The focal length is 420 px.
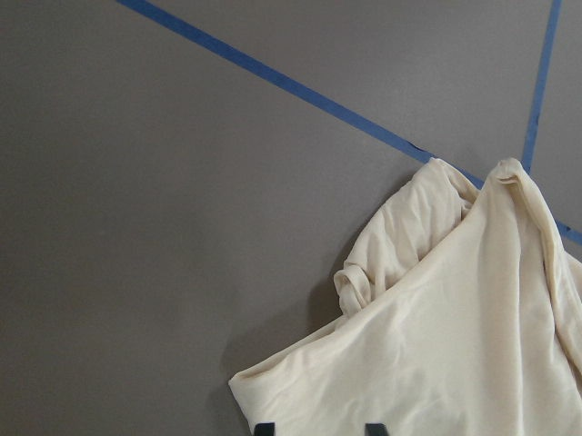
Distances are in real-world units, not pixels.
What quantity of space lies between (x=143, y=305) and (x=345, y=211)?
0.136 metres

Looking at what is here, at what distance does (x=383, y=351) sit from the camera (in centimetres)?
24.3

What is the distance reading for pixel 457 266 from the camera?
0.910 feet

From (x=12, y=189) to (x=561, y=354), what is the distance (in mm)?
363

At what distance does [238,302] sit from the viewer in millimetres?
244

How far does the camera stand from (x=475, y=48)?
0.336 metres

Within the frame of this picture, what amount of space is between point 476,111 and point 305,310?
20.2 cm

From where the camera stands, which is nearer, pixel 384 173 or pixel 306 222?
pixel 306 222

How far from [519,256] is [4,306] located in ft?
1.007

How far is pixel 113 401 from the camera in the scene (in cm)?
21.5

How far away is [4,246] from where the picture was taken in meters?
0.213

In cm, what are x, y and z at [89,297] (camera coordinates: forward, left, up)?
(22.1, 10.6, -4.0)

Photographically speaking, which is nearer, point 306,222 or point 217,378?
point 217,378

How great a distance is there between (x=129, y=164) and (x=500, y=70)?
0.960 ft

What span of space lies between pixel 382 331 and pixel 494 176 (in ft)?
0.465

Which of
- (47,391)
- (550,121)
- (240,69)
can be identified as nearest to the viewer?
(47,391)

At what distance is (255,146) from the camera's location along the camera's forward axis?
0.871ft

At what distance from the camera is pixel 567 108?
1.165ft

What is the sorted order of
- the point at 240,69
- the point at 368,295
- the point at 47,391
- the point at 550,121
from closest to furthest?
the point at 47,391 → the point at 368,295 → the point at 240,69 → the point at 550,121

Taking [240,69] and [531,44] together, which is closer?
[240,69]

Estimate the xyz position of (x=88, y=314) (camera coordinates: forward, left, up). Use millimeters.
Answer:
(219, 105, -49)

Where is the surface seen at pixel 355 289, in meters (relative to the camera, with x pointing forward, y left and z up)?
(0.247, -0.037, -0.040)

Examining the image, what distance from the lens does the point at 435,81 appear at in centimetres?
31.6
